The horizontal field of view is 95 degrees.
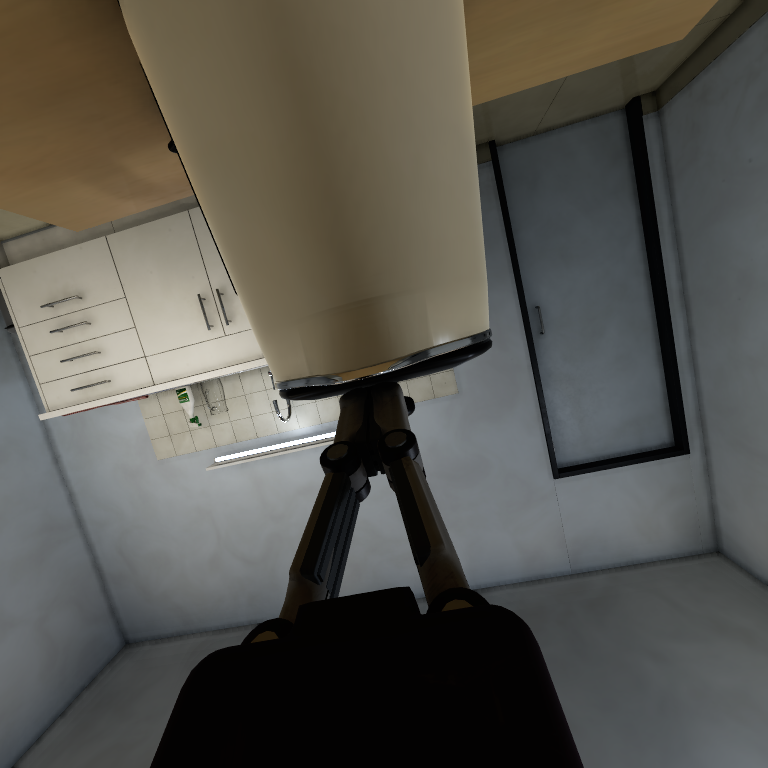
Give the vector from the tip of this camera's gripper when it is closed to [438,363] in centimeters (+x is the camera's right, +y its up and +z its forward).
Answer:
(2.7, 2.4, 2.3)

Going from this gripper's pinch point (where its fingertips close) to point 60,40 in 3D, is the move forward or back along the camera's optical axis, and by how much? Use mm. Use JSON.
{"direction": "forward", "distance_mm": 48}

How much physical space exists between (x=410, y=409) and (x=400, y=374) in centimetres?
3.0

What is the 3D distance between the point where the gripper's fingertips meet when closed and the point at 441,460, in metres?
2.204

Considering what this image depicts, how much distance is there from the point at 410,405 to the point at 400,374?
3.0 centimetres

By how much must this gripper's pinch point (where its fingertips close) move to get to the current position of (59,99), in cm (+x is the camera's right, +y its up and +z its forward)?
(-19.0, 18.5, 8.0)

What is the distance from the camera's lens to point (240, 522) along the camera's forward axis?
2.435 m

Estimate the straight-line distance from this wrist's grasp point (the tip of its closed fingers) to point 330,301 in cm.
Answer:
4.8

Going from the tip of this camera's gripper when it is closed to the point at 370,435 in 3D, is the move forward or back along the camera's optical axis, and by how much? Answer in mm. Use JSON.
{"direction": "back", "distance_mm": 19}

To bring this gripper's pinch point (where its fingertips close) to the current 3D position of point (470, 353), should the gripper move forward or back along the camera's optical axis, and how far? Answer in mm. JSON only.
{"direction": "forward", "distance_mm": 22}

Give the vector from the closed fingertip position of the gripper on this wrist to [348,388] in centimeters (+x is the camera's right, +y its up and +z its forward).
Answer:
(-1.3, 1.3, 3.0)

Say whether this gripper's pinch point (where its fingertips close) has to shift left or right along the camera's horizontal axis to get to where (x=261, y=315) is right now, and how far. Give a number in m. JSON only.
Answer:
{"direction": "left", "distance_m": 0.049}

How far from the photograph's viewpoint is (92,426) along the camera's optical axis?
95.52 inches

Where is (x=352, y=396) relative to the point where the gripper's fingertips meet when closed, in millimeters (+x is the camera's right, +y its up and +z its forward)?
(-8, 10, 3)

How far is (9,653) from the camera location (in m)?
2.007

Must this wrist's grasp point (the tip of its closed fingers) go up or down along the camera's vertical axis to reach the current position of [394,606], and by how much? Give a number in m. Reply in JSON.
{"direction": "down", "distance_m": 0.021}

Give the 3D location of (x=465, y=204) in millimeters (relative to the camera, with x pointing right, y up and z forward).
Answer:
(34, 74, 145)

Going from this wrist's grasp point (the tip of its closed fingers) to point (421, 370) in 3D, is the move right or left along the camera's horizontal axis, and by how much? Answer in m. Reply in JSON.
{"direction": "right", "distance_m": 0.020}

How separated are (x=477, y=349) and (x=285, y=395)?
91 millimetres

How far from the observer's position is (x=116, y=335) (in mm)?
1696
